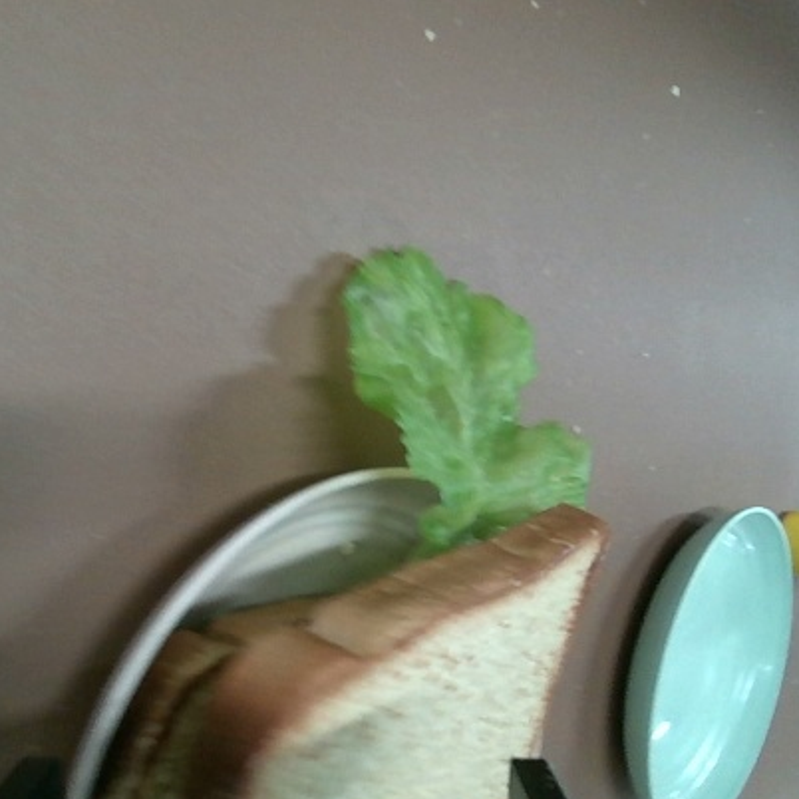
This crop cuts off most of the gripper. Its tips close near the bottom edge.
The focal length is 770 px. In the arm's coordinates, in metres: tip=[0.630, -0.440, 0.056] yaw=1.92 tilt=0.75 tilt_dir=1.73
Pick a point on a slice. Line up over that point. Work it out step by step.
Slice: at (322, 782)
Where the gripper would land: (271, 763)
Gap right in the image ≈ 0.015 m
Gap up in the image ≈ -0.012 m
Image right, in the arm's axes = (cos(yaw), sin(yaw)) = (cos(1.92), sin(1.92)) = (-0.342, 0.940)
Image up, in the arm's axes = (-sin(yaw), cos(yaw)) = (-0.940, -0.342)
Move = gap right · image right + gap up · image up = 0.015 · (-0.342, 0.940) + (-0.012) · (-0.940, -0.342) = (0.006, 0.018) m
New position = tip + move = (0.630, -0.440) + (0.006, 0.018) = (0.636, -0.422) m
Distance to move = √(0.006² + 0.018²) = 0.019 m
Lined up before moving (within 0.02 m)? 0.019 < 0.02, so yes
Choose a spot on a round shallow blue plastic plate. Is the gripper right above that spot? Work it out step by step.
Round shallow blue plastic plate: at (708, 664)
Where the gripper would land: (271, 763)
Gap right in the image ≈ 0.385 m
Gap up in the image ≈ -0.126 m, ignoring height (the point only appears above the landing spot because of the viewpoint)
Image right, in the arm's axes = (cos(yaw), sin(yaw)) = (cos(1.92), sin(1.92)) = (-0.342, 0.940)
Image up, in the arm's axes = (-sin(yaw), cos(yaw)) = (-0.940, -0.342)
Move = gap right · image right + gap up · image up = 0.385 · (-0.342, 0.940) + (-0.126) · (-0.940, -0.342) = (-0.013, 0.405) m
New position = tip + move = (0.630, -0.440) + (-0.013, 0.405) = (0.617, -0.035) m
Distance to move = √((-0.013)² + 0.405²) = 0.405 m
Lined up (within 0.02 m)? 0.405 ≥ 0.02, so no
